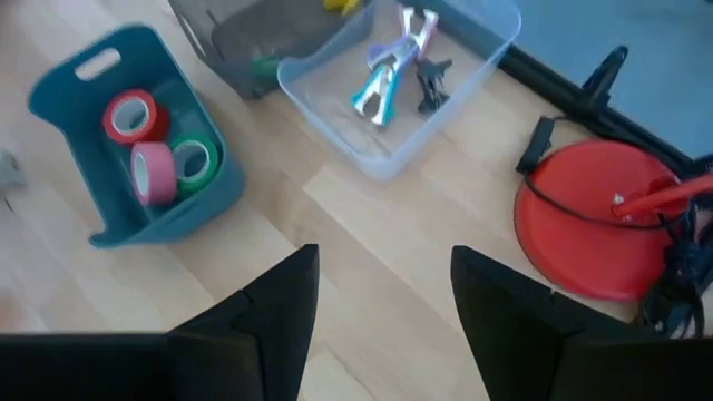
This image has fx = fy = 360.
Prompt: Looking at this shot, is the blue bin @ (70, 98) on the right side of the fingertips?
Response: nope

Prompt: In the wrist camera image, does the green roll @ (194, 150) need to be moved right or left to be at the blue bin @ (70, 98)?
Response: left

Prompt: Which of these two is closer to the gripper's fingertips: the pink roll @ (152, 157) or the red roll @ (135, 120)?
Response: pink roll

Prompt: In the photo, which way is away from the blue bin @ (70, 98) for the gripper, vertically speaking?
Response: down

